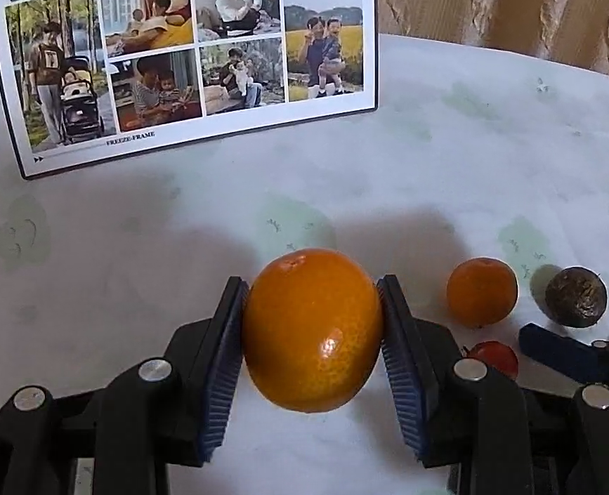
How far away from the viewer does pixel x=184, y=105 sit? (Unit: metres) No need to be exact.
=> ~0.29 metres
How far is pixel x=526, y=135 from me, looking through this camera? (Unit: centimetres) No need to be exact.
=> ~35 centimetres
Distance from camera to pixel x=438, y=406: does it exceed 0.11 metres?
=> No
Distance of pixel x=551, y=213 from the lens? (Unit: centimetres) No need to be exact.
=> ~29 centimetres
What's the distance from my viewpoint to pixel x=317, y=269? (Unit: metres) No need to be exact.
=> ~0.11 metres
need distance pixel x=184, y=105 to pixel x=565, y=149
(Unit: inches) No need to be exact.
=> ~13 inches
